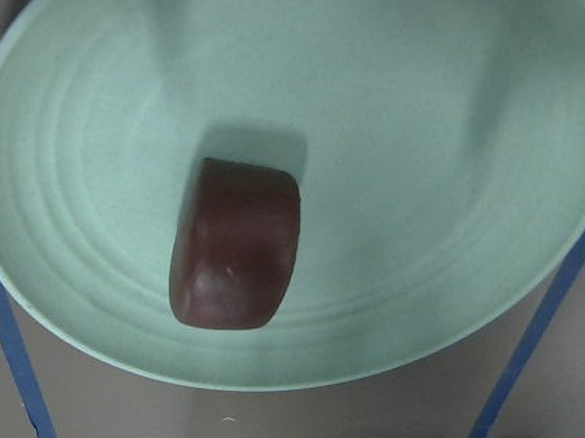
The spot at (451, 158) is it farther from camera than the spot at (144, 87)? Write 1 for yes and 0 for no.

1

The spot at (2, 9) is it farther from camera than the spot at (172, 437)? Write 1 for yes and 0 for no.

0

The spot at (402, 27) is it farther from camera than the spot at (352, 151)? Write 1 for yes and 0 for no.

0

